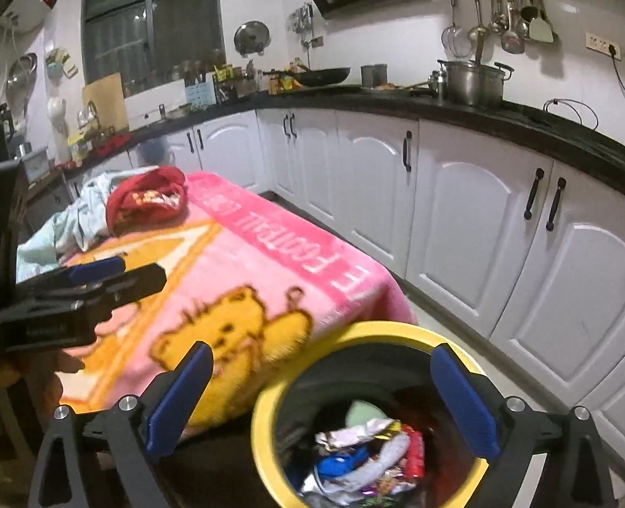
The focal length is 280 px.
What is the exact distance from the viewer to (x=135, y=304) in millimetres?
345

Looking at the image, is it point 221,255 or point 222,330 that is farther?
point 221,255

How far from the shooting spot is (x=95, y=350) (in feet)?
0.897

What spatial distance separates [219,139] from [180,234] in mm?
1251

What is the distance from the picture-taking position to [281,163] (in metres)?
1.561

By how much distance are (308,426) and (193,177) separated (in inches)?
31.92

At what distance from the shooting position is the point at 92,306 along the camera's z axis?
0.096m

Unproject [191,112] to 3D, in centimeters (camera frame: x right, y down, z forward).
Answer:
(-87.6, -103.2, 165.1)

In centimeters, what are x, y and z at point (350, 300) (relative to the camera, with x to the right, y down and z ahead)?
(4.6, 5.6, 32.9)

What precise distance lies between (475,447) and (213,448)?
0.873ft

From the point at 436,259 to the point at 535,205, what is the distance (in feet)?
1.304

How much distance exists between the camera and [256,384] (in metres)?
0.266

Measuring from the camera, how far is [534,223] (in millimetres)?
478

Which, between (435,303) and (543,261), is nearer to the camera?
(543,261)

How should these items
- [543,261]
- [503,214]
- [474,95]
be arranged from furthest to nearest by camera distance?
[474,95] → [503,214] → [543,261]

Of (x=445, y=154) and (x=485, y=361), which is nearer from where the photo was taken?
(x=445, y=154)

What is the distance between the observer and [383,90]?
81.2 cm

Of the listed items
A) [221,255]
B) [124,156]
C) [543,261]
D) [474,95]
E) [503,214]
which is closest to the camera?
[221,255]

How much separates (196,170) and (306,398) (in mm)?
1548

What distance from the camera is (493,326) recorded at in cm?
68.0

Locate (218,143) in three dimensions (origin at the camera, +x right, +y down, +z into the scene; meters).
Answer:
(-0.579, -0.688, 1.525)

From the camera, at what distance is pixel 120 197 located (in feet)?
1.671

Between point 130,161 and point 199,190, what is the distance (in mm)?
1000
